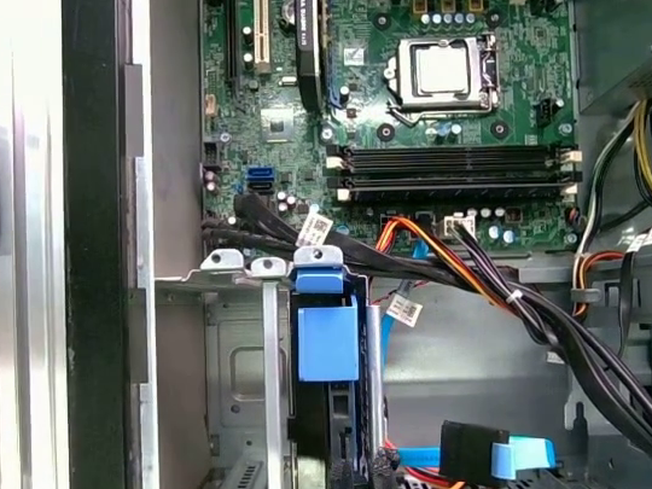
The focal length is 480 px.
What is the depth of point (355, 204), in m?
0.311
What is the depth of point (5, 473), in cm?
32.8
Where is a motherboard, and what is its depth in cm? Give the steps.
Pixel: (362, 112)
Opposite edges: (203, 126), (575, 126)
Apparent size = 575 - 203 = 372 px
Physical size ~ 24.6 cm
Depth = focal length * physical size / apparent size = 480 * 24.6 / 372 = 31.7 cm
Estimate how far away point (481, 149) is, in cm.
30.7
